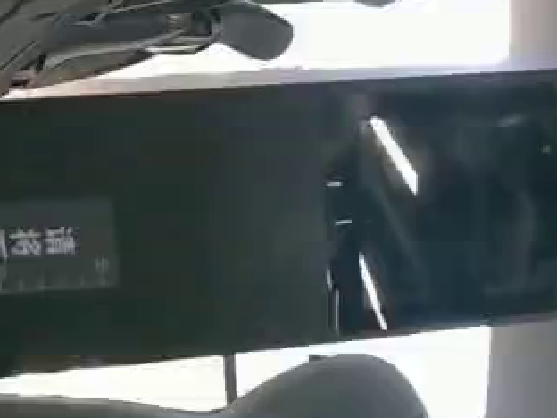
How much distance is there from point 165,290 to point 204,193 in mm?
50

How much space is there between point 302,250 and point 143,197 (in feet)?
0.259

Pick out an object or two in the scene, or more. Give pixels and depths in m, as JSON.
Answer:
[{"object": "scanner column", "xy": [345, 204], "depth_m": 0.372}]

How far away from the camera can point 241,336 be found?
0.385 meters

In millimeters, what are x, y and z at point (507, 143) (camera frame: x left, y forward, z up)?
(-116, 376, 33)

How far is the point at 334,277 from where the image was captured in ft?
1.256

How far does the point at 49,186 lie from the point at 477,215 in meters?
0.204

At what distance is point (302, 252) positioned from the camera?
1.234ft

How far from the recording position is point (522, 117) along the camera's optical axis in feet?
1.228

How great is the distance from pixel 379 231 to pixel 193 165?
9.6cm

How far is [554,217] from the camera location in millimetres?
391

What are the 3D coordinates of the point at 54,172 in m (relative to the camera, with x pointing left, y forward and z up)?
(0.096, 0.349, 0.016)

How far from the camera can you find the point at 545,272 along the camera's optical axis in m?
0.399

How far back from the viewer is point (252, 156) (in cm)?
35.9

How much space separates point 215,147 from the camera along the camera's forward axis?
1.167 ft
